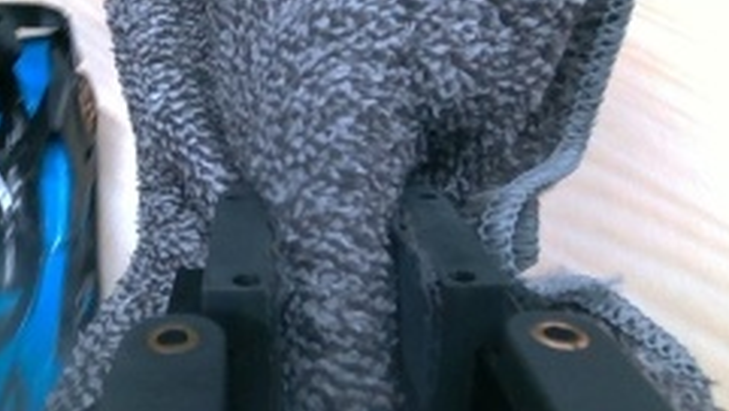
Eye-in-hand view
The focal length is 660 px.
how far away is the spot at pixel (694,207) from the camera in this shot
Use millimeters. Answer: 215 mm
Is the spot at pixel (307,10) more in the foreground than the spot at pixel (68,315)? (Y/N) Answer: Y
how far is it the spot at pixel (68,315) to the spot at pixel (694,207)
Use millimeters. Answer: 187 mm
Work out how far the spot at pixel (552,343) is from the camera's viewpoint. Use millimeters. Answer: 67 mm
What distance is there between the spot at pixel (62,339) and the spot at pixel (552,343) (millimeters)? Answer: 141 mm
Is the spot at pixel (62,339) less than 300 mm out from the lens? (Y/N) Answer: Y
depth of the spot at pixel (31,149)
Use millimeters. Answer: 183 mm
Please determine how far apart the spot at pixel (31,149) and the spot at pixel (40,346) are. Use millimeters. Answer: 59 mm
